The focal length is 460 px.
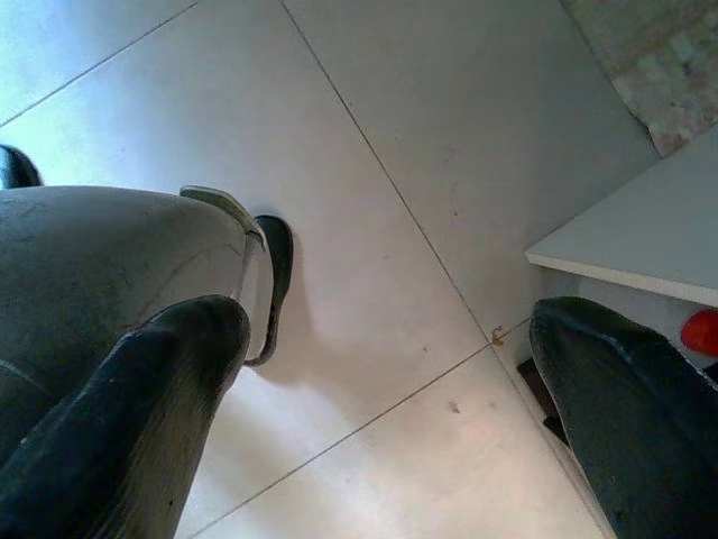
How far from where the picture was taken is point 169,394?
0.067m

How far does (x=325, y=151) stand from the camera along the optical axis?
57.0cm

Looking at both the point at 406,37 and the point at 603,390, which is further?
the point at 406,37

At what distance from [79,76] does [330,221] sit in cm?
34.8

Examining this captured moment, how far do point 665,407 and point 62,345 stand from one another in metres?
0.097

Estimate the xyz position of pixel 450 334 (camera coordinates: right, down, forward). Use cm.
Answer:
(12.9, 8.9, 62.2)

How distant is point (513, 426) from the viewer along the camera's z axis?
64.8 centimetres

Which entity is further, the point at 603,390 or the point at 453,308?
the point at 453,308

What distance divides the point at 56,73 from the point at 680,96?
777 millimetres

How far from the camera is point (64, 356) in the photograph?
8.1 cm

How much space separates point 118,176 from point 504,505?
70.1cm

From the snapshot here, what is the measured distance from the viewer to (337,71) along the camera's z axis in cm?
55.6

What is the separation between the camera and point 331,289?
0.602 metres

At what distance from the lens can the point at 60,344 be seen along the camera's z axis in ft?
0.265

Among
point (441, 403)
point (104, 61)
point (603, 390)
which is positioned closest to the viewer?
point (603, 390)

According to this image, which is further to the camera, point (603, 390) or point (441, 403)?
point (441, 403)

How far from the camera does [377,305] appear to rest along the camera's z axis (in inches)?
23.98

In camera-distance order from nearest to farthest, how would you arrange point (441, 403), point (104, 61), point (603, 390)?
point (603, 390) < point (104, 61) < point (441, 403)

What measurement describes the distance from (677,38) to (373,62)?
38.6 cm

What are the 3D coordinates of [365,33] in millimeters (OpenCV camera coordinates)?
(11, -290, 551)

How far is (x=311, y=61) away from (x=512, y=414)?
1.801 feet

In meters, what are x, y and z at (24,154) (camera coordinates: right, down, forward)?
(-0.406, -0.141, 0.550)

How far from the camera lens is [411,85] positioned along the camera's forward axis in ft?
1.847
